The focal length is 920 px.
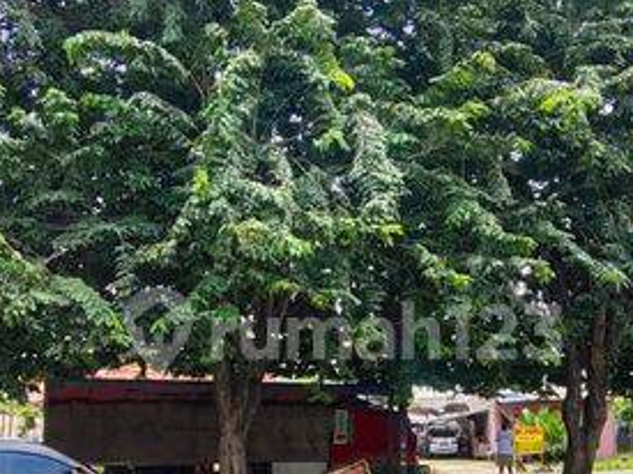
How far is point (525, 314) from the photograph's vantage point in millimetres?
14637

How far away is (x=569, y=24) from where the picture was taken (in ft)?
53.5

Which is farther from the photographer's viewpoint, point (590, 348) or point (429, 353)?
point (590, 348)

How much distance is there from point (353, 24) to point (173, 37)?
344cm

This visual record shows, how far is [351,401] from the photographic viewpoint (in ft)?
72.5

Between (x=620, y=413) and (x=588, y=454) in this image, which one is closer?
(x=588, y=454)

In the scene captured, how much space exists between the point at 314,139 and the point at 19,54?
172 inches

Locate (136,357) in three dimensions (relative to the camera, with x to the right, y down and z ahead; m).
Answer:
(-2.54, 1.73, 12.99)

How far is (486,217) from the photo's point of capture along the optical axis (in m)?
12.9

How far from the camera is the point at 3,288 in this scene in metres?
10.9

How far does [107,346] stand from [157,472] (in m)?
9.32

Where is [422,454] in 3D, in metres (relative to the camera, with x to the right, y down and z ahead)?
(4.91, 10.05, 41.43)

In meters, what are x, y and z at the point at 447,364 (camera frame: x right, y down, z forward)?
(2.30, 2.24, 15.84)

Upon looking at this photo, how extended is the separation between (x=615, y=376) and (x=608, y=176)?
6914 millimetres

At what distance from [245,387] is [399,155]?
15.2 ft

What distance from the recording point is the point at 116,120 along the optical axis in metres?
12.4

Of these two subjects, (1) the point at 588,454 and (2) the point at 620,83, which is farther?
(1) the point at 588,454

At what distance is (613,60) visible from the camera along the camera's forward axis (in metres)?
16.3

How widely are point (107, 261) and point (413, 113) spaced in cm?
482

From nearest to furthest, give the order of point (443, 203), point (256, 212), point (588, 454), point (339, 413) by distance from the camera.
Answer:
1. point (256, 212)
2. point (443, 203)
3. point (588, 454)
4. point (339, 413)

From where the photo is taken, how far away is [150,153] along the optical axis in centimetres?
1304

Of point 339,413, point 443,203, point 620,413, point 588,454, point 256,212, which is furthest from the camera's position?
point 620,413

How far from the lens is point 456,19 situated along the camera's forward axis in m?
14.8
